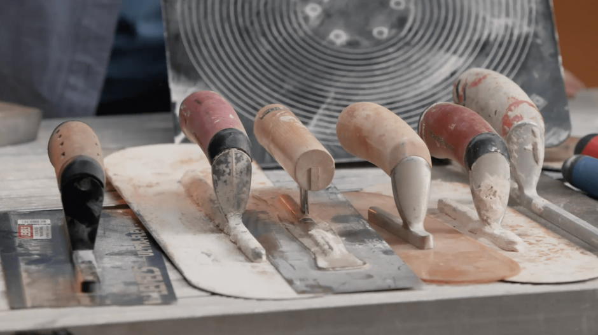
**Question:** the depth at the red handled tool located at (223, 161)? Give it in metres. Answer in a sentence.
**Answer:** The camera depth at the red handled tool located at (223, 161) is 1.136 m.

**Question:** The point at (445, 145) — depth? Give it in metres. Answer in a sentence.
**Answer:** In camera coordinates, the point at (445, 145) has a depth of 1.214 m.

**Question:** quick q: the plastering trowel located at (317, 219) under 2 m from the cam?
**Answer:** Yes.

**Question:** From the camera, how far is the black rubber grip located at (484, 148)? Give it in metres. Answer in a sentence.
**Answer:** The distance between the lens and the black rubber grip located at (484, 148) is 1.159 m.

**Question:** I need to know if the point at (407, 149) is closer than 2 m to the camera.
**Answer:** Yes.

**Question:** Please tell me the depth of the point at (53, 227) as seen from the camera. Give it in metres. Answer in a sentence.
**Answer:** The camera depth at the point at (53, 227) is 1.201 m.

